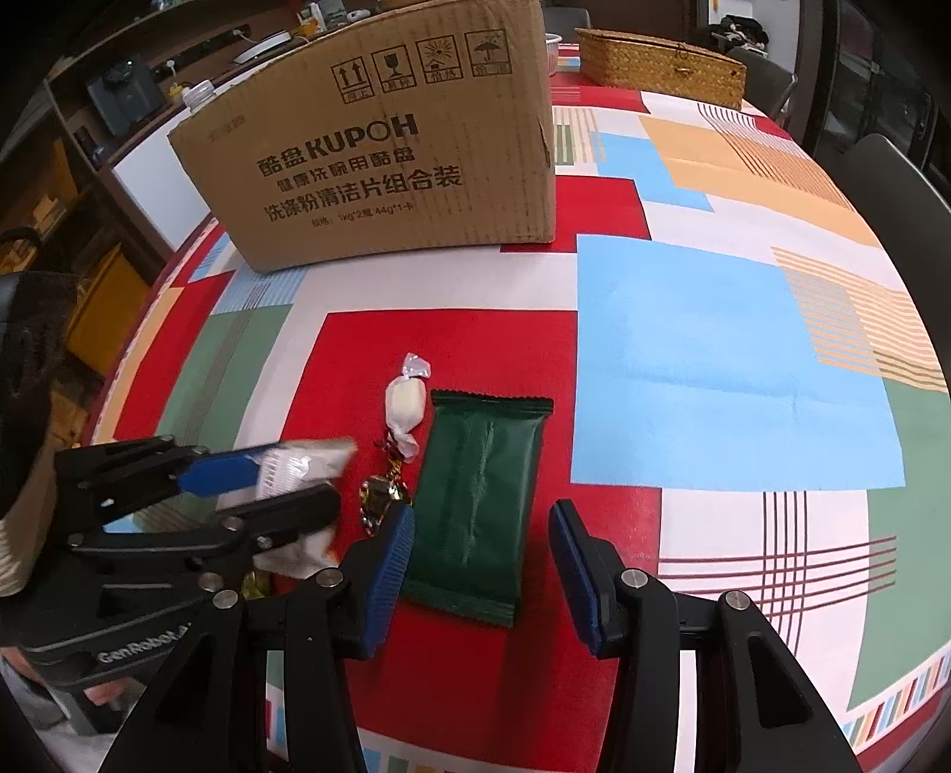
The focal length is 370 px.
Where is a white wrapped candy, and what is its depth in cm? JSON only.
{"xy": [406, 405], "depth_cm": 16.0}
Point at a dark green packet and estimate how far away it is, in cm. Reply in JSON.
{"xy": [475, 493], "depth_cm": 13.8}
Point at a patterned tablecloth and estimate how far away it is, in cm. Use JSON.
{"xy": [731, 356], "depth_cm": 15.4}
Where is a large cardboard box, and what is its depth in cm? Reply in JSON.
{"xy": [387, 148], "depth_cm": 14.7}
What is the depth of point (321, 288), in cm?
22.4
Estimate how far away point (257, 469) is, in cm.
13.6
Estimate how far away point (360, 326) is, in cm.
20.1
